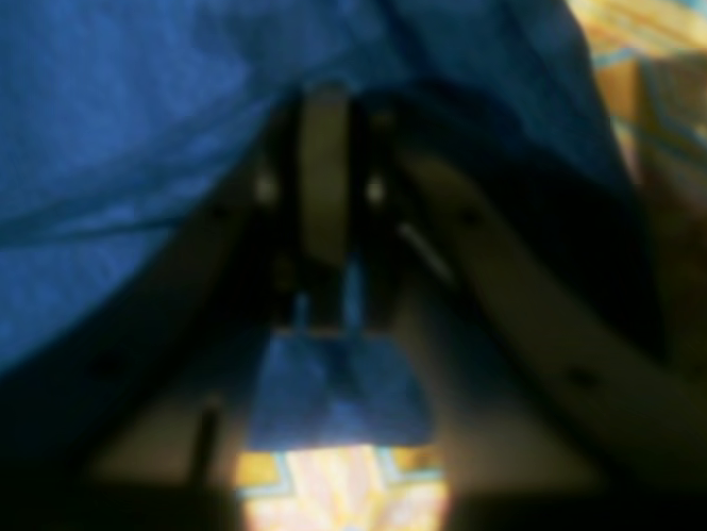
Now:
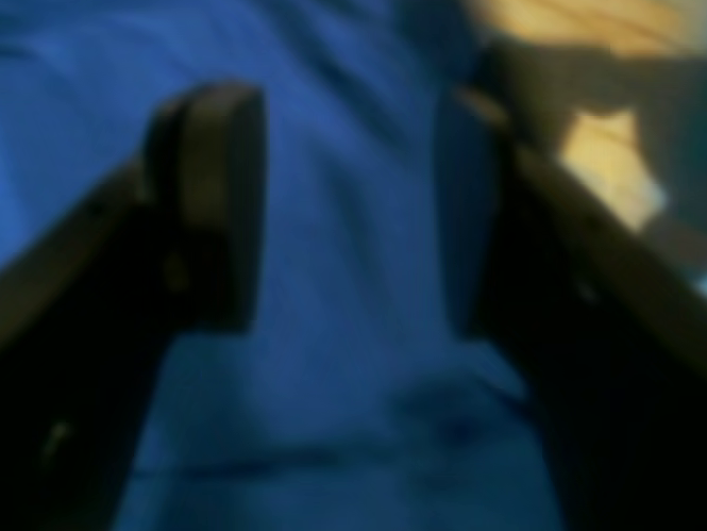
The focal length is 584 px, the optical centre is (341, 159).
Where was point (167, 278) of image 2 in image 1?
on the gripper
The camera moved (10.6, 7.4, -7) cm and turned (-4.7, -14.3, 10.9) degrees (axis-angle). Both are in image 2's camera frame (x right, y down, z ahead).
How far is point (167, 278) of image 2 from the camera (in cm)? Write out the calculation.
Same point in image 1: it moves with the camera, so can't triangulate
Depth ≈ 9.3 cm
